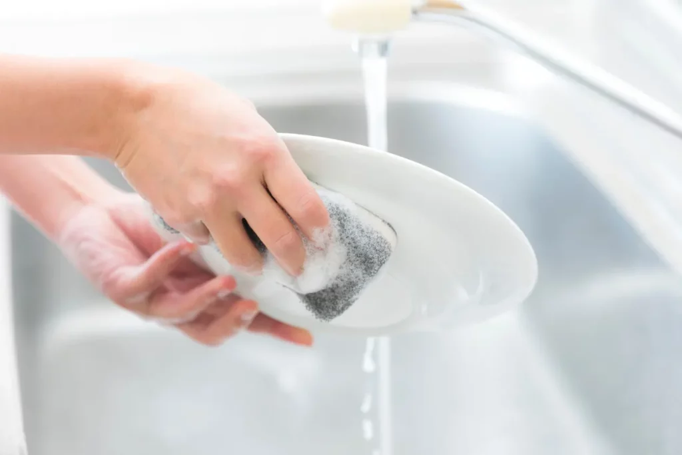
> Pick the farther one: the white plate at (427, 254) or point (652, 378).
point (652, 378)
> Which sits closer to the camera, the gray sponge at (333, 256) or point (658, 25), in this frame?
the gray sponge at (333, 256)
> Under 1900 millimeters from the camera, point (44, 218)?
yes
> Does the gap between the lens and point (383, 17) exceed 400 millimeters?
yes
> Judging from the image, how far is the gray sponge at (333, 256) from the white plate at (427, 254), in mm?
about 65 millimeters
